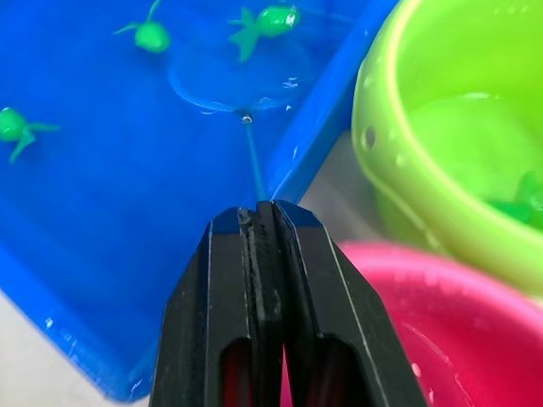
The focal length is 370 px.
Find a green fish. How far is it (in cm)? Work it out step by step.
Position in the image: (265, 25)
Edges: (233, 42), (283, 7)
Size in pixels = sqrt((283 - 233)**2 + (42 - 7)**2) = 61 px
True size ~ 3.4 cm
Depth = focal length * true size / size in pixels = 370 * 3.4 / 61 = 20.6 cm
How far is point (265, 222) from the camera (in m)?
0.08
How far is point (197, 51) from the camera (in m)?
0.22
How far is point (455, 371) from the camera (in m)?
0.14
